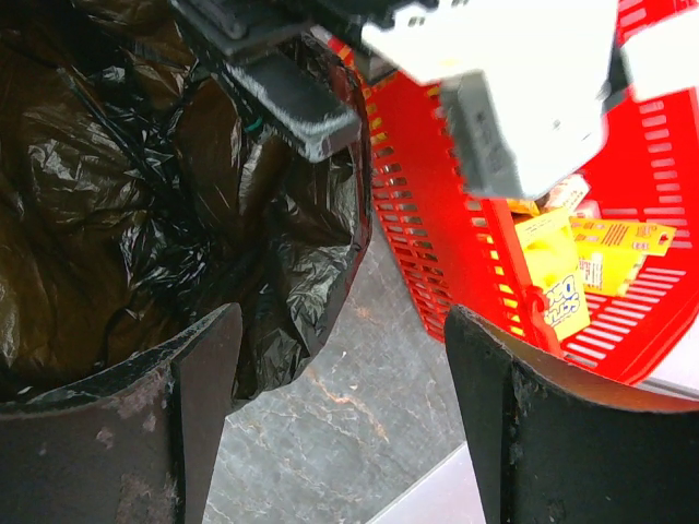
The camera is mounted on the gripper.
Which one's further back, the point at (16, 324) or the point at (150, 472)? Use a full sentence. Of the point at (16, 324) and the point at (150, 472), the one farther from the camera is the point at (16, 324).
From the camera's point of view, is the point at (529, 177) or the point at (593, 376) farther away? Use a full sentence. Measured from the camera, the farther of the point at (593, 376) and the point at (529, 177) is the point at (529, 177).
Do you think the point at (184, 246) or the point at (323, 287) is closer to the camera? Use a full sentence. The point at (184, 246) and the point at (323, 287) differ in depth, and the closer of them is the point at (323, 287).
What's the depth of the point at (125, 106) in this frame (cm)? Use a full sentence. In this image, the depth of the point at (125, 106) is roughly 27.6 centimetres.
